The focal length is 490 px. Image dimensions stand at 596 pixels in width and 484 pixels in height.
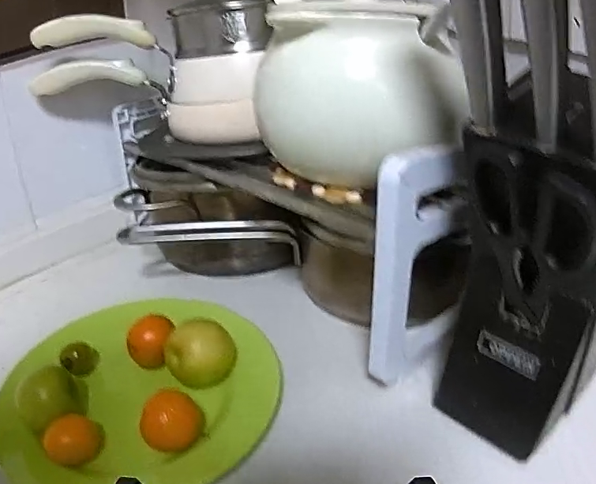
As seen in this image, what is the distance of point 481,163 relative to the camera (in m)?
0.226

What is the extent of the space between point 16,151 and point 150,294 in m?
0.240

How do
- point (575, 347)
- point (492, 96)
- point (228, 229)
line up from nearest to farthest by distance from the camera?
point (492, 96) < point (575, 347) < point (228, 229)

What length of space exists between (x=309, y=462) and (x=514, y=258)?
175 mm

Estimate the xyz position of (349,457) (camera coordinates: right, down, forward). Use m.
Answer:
(0.034, 0.135, 0.286)

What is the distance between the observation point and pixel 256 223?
44.9 centimetres

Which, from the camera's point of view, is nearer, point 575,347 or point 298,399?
point 575,347

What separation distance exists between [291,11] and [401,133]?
10.3 cm

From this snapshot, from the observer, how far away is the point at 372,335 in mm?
313

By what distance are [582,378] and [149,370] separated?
0.325m

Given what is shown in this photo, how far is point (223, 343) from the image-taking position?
13.14 inches

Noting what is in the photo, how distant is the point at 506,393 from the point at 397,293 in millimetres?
94

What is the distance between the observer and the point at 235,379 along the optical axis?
338 millimetres

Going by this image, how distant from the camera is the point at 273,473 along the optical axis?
276 millimetres

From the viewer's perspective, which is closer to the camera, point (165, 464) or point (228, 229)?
point (165, 464)

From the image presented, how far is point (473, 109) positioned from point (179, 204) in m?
0.297

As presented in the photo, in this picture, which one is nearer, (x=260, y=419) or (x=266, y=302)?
(x=260, y=419)

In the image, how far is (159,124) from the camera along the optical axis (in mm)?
561

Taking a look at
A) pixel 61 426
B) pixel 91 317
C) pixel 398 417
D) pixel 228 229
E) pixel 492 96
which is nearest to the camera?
pixel 492 96

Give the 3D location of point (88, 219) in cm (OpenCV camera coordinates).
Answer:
(-25.5, -3.6, 56.5)

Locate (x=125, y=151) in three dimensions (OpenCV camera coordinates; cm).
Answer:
(-19.8, -11.2, 54.1)

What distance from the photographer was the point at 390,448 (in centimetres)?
29.3

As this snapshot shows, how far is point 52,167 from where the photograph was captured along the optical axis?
0.527m
